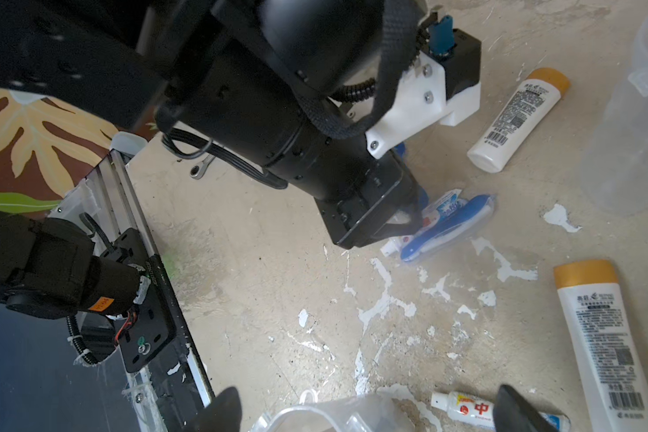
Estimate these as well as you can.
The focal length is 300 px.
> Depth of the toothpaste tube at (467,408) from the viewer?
The photo places the toothpaste tube at (467,408) at a depth of 23.5 cm.
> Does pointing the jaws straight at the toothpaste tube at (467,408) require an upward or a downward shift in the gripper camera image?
In this camera frame, the fingers aim at the toothpaste tube at (467,408) once they move down.
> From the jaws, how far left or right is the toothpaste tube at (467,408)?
Lining my fingers up with the toothpaste tube at (467,408) takes a sideways move of 8.1 cm to the right.
